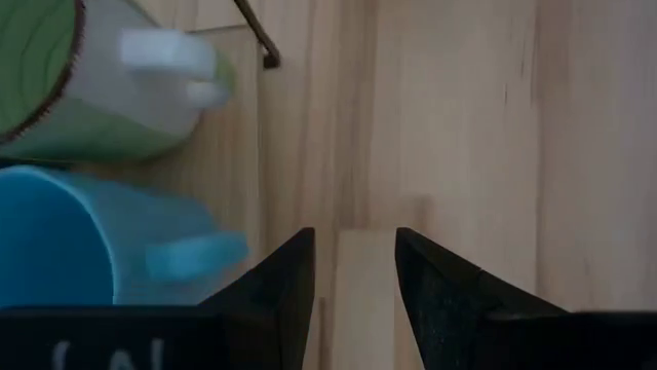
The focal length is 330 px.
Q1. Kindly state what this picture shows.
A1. The picture shows a black gripper in front of a wooden surface, with two mugs on the left.

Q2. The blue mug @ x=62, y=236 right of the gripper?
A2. no

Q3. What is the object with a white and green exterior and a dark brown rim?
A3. A mug

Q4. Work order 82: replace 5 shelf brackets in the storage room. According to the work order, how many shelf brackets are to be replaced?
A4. 5 shelf brackets

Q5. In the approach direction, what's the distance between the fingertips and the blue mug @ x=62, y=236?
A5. approx. 3.7 cm

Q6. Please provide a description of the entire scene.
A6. The photograph looks onto a wooden surface with visible grain, with two mugs lying at the left side. One mug is blue, and the other is white and green with a dark rim. The two black fingers of a gripper extend into view from the bottom edge.

